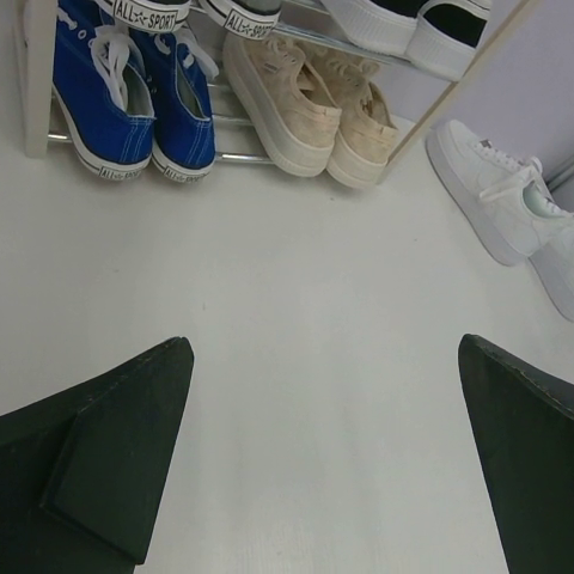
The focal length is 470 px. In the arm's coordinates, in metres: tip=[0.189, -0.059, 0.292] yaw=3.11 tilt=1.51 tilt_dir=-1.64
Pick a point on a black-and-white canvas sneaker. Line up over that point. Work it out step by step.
Black-and-white canvas sneaker: pixel (159, 17)
Spot straight below the gripper: (152, 504)
Offset right in the picture ≈ -0.093 m
Offset up in the picture ≈ 0.255 m
Picture right, in the arm's axes = (cos(yaw), sin(yaw)) = (cos(3.11), sin(3.11)) = (-1.000, 0.032)
Picture up, in the arm's axes = (-sin(yaw), cos(yaw)) = (-0.032, -1.000)
Move = offset right × picture right + offset up × picture up = -0.093 × (-1.000, 0.032) + 0.255 × (-0.032, -1.000) = (0.085, -0.258) m
New position = tip + move = (0.189, -0.059) + (0.085, -0.258) = (0.274, -0.317) m
Length of the move = √(0.085² + (-0.258)²) = 0.272 m
Lined up before the move (within 0.02 m)? 0.272 ≥ 0.02, so no
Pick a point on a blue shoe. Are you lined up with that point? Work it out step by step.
Blue shoe: pixel (101, 86)
Spot straight below the gripper: (152, 504)
Offset right in the picture ≈ -0.133 m
Offset up in the picture ≈ 0.314 m
Picture right, in the arm's axes = (cos(yaw), sin(yaw)) = (cos(3.11), sin(3.11)) = (-1.000, 0.032)
Picture up, in the arm's axes = (-sin(yaw), cos(yaw)) = (-0.032, -1.000)
Move = offset right × picture right + offset up × picture up = -0.133 × (-1.000, 0.032) + 0.314 × (-0.032, -1.000) = (0.123, -0.318) m
New position = tip + move = (0.189, -0.059) + (0.123, -0.318) = (0.312, -0.377) m
Length of the move = √(0.123² + (-0.318)²) = 0.341 m
Lined up (within 0.02 m)? 0.341 ≥ 0.02, so no
